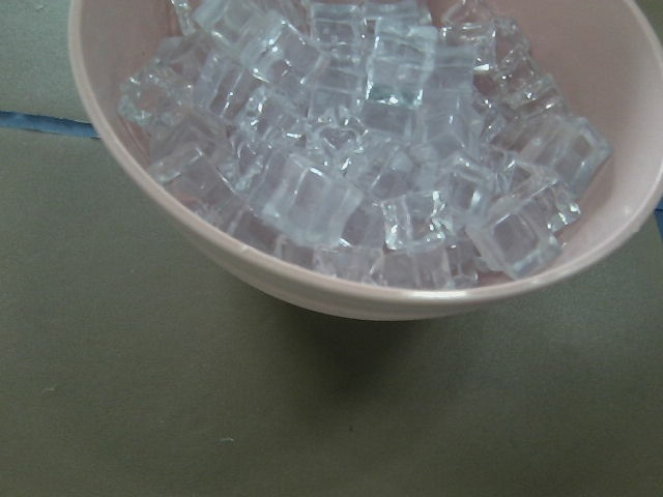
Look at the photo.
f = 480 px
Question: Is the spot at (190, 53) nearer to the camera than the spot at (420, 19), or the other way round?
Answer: the spot at (190, 53)

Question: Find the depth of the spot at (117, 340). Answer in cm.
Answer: 20.1 cm

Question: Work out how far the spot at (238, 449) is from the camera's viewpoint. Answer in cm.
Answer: 19.0 cm

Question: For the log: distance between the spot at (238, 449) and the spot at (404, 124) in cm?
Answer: 14.4 cm

